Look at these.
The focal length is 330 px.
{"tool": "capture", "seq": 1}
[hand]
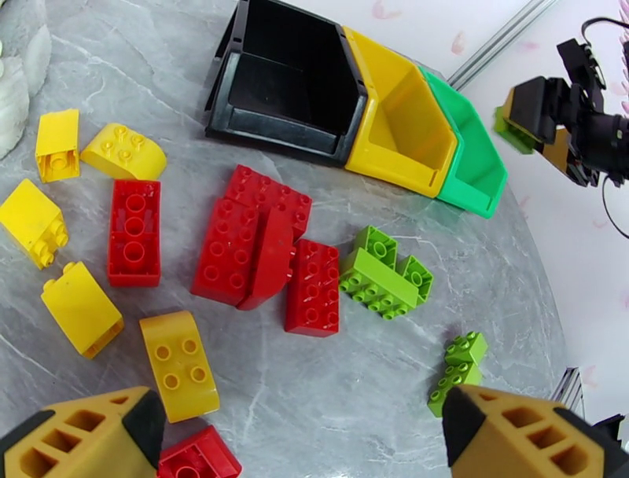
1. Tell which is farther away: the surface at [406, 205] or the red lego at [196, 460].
the surface at [406, 205]
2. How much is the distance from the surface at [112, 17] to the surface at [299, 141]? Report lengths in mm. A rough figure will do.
295 millimetres
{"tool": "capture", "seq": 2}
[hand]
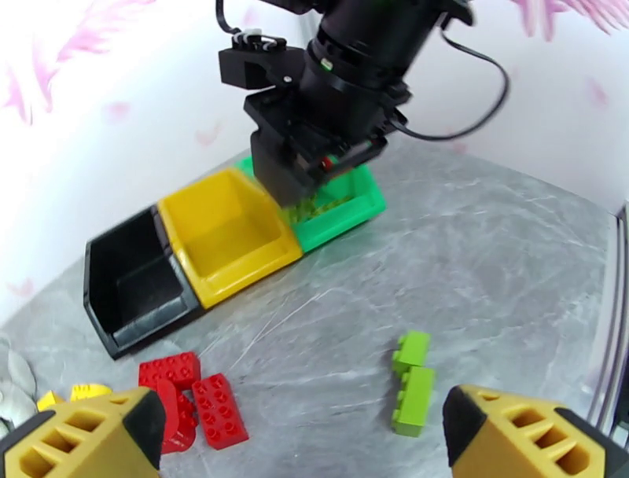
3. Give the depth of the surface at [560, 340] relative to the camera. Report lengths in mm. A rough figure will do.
229 millimetres
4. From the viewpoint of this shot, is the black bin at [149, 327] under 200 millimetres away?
no
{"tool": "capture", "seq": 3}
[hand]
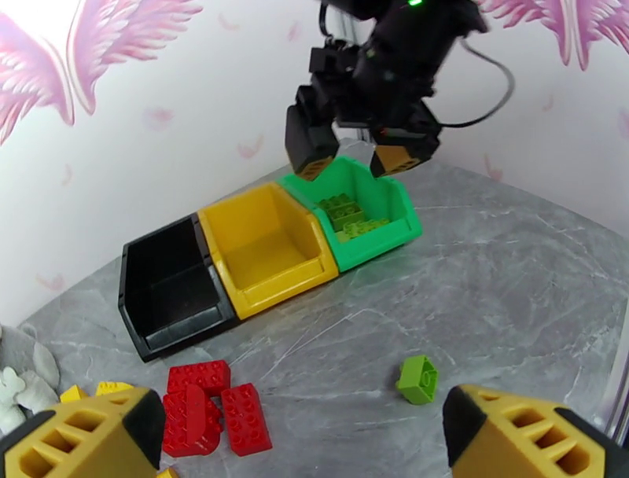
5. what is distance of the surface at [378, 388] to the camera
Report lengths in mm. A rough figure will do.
271 millimetres
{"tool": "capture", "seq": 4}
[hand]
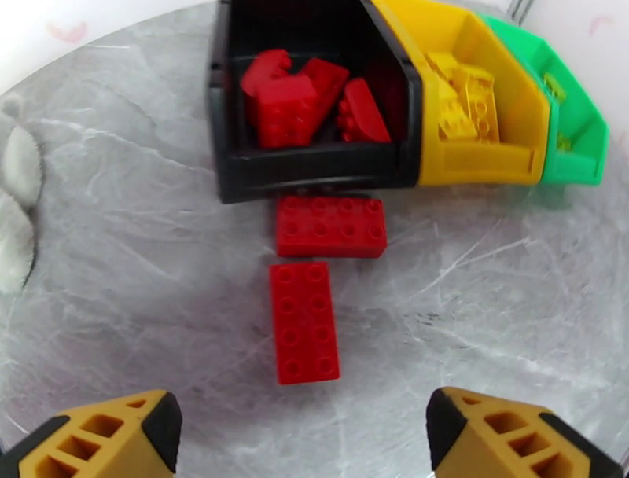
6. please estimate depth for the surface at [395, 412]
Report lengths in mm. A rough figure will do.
170 millimetres
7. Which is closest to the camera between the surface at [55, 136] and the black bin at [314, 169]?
the black bin at [314, 169]
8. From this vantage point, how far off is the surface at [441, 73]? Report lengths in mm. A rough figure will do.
237 millimetres
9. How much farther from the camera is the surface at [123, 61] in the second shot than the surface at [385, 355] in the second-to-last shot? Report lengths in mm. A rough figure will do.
143 millimetres
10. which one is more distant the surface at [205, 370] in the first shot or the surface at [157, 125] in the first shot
the surface at [157, 125] in the first shot
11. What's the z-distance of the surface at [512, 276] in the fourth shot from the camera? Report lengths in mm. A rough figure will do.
207 millimetres
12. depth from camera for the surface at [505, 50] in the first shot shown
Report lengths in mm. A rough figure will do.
549 millimetres
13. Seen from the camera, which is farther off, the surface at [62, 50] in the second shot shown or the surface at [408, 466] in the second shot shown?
the surface at [62, 50] in the second shot shown
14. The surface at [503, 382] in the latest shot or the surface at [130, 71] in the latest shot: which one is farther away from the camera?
the surface at [130, 71] in the latest shot
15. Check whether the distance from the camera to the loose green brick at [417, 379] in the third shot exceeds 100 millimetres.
yes
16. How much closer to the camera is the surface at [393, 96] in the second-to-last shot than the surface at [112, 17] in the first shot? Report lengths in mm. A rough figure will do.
51 millimetres
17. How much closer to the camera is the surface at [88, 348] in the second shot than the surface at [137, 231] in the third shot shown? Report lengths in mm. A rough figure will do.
233 millimetres
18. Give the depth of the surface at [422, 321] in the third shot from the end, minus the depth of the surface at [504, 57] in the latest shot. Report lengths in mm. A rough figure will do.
90 millimetres
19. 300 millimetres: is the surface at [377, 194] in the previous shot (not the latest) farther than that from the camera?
yes
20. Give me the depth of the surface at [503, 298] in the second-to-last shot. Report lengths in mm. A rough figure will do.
309 millimetres
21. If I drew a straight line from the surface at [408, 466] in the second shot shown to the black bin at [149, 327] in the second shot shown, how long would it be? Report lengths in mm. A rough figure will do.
274 millimetres
